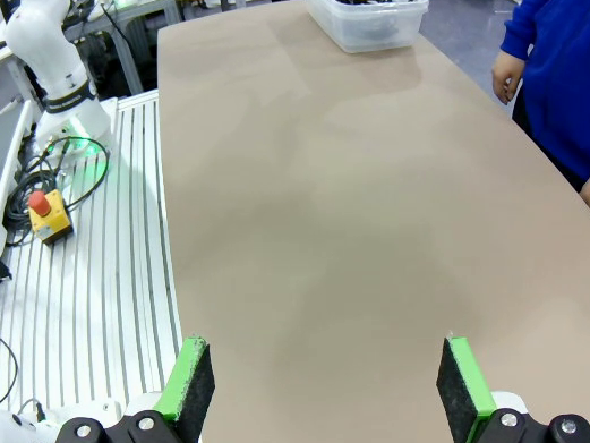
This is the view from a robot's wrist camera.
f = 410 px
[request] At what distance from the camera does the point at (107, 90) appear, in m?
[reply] Around 2.346 m.
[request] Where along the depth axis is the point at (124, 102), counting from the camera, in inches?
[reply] Around 40.9 in.
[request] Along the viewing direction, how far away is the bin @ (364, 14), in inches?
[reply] Around 28.0 in.
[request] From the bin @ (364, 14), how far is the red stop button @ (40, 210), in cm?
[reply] Around 72.2 cm.
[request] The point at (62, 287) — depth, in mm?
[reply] Around 663 mm.
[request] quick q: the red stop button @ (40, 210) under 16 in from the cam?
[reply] No.
